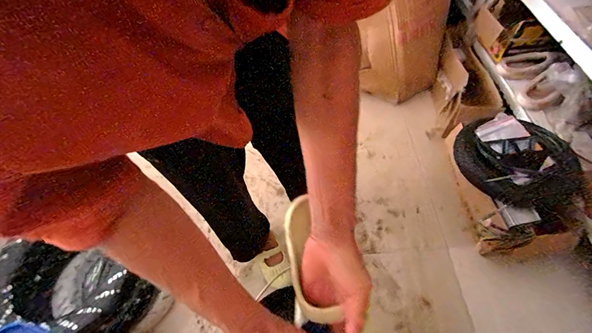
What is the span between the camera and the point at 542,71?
1.00m

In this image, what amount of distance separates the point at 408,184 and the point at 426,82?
52.3 cm

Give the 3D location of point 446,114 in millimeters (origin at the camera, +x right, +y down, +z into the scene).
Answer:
(684, -238, 1275)

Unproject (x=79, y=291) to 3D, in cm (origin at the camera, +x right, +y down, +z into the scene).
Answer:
(-78.1, 45.3, 103.6)

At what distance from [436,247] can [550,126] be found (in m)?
0.59

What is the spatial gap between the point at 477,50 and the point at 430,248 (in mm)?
881

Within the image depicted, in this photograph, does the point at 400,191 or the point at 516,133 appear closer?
the point at 516,133

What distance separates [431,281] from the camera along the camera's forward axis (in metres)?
1.01

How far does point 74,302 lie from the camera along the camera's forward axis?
100.9 centimetres

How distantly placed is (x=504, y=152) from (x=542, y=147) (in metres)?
0.10

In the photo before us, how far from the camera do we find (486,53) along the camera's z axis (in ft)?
3.93

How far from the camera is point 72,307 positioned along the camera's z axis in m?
0.98

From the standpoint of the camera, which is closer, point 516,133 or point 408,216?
point 516,133

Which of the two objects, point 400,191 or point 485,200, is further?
point 400,191

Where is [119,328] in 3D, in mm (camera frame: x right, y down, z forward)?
(-512, 471, 835)

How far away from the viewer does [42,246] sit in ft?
3.17

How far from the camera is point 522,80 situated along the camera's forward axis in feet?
3.54

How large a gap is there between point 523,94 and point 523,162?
36.7 centimetres

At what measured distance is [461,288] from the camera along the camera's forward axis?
98.3cm

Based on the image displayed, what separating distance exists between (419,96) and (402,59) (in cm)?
19.3

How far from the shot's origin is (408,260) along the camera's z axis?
106.6 cm
